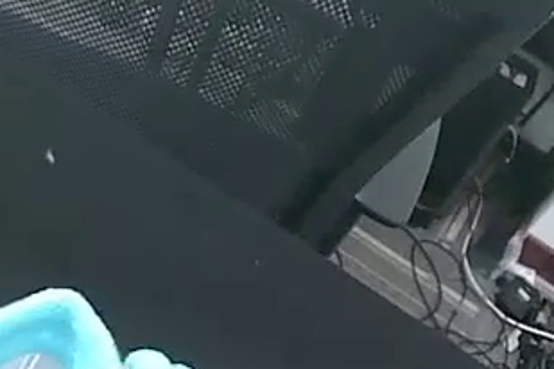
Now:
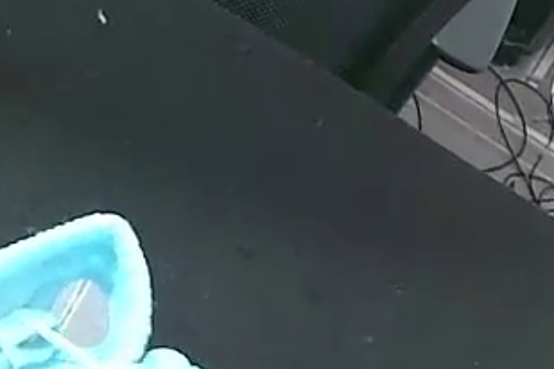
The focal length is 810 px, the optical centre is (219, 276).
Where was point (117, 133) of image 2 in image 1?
[60, 263]
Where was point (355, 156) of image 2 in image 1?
[289, 294]
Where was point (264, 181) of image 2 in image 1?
[202, 314]
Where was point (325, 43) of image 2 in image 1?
[258, 192]
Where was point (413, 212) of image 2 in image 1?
[344, 348]
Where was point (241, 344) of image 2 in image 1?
out of view
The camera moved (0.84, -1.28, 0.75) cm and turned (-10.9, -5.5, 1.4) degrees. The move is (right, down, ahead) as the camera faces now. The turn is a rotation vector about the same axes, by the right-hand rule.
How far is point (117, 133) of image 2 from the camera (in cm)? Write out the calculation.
Same point in image 1: (60, 263)
Lens distortion: small
Without the rotation = (60, 263) rotated by (10.9, 5.5, -1.4) degrees = (135, 111)
Shift in y = 111 - 133 = -22 px
Pixels from centre = 111 - 276 = -165 px
Depth = (focal length * move down - pixels from centre * move ahead) / shift = (810 * (-1.28) - (-165) * 0.75) / (-22) = (-1036.8 - (-123.75)) / (-22) = -913.05 / (-22) = 41.5 cm
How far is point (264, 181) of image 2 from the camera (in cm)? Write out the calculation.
Same point in image 1: (202, 314)
Lens distortion: small
Without the rotation = (202, 314) rotated by (10.9, 5.5, -1.4) degrees = (279, 158)
Shift in y = 158 - 181 = -23 px
Pixels from centre = 158 - 276 = -118 px
Depth = (focal length * move down - pixels from centre * move ahead) / shift = (810 * (-1.28) - (-118) * 0.75) / (-23) = (-1036.8 - (-88.5)) / (-23) = -948.3 / (-23) = 41.2 cm
